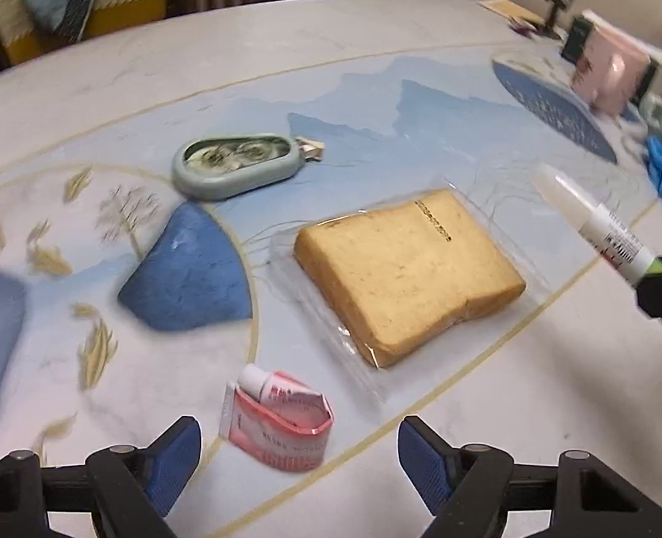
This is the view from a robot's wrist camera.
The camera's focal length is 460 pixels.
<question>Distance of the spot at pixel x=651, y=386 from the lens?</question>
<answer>About 238 millimetres</answer>
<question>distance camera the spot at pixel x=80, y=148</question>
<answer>About 290 millimetres</answer>
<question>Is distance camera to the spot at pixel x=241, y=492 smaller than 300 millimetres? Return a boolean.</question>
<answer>True</answer>
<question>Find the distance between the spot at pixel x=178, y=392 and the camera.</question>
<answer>About 195 millimetres</answer>
